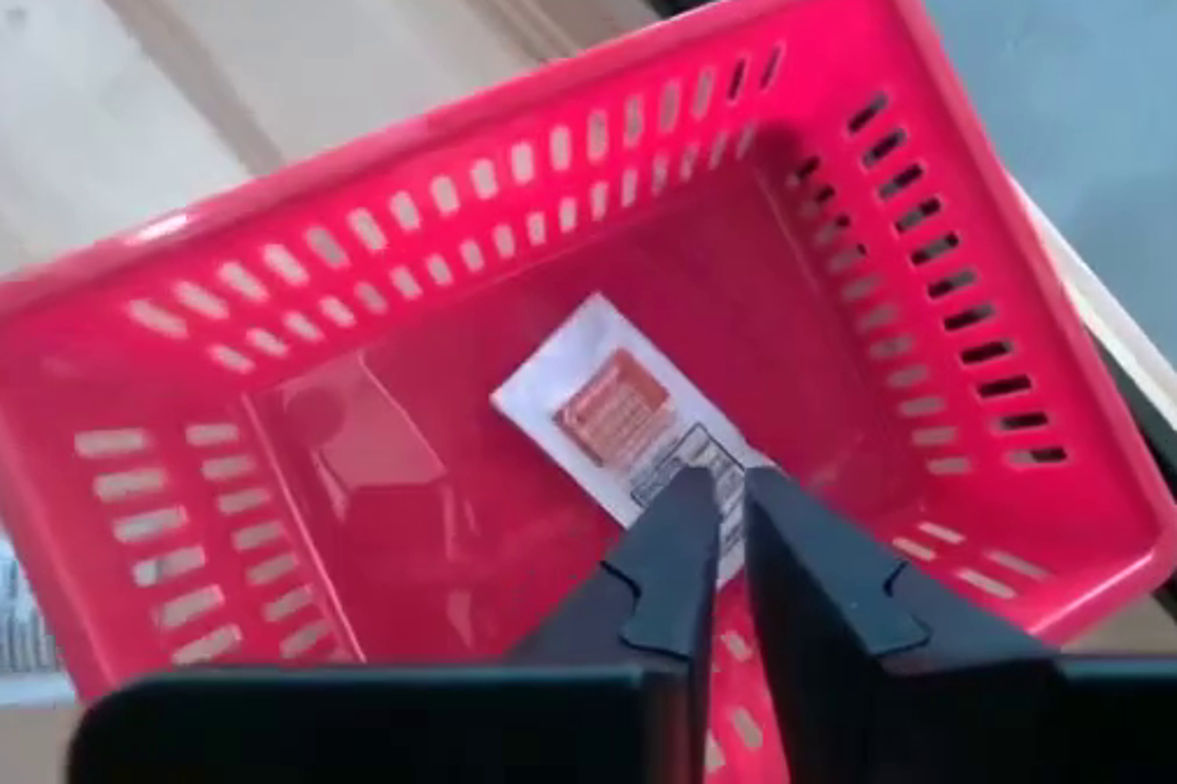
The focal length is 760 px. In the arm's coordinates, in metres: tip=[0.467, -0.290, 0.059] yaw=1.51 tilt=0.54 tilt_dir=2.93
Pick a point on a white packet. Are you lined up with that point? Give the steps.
White packet: at (601, 401)
Going straight down, the gripper lands at: (689, 495)
Gap right in the image ≈ -0.019 m
Gap up in the image ≈ 0.019 m
Image right, in the arm's axes = (cos(yaw), sin(yaw)) = (cos(1.51), sin(1.51)) = (0.061, 0.998)
Image up, in the arm's axes = (-sin(yaw), cos(yaw)) = (-0.998, 0.061)
Move = gap right · image right + gap up · image up = -0.019 · (0.061, 0.998) + 0.019 · (-0.998, 0.061) = (-0.020, -0.018) m
New position = tip + move = (0.467, -0.290) + (-0.020, -0.018) = (0.447, -0.308) m
Length of the move = √((-0.020)² + (-0.018)²) = 0.027 m
Lined up (within 0.02 m)? 0.027 ≥ 0.02, so no
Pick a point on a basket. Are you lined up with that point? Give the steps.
Basket: at (275, 494)
Going straight down, the gripper lands at: (689, 495)
Gap right in the image ≈ -0.082 m
Gap up in the image ≈ 0.000 m
Image right, in the arm's axes = (cos(yaw), sin(yaw)) = (cos(1.51), sin(1.51)) = (0.061, 0.998)
Image up, in the arm's axes = (-sin(yaw), cos(yaw)) = (-0.998, 0.061)
Move = gap right · image right + gap up · image up = -0.082 · (0.061, 0.998) + 0.000 · (-0.998, 0.061) = (-0.005, -0.082) m
New position = tip + move = (0.467, -0.290) + (-0.005, -0.082) = (0.462, -0.372) m
Length of the move = √((-0.005)² + (-0.082)²) = 0.082 m
Lined up (within 0.02 m)? 0.082 ≥ 0.02, so no
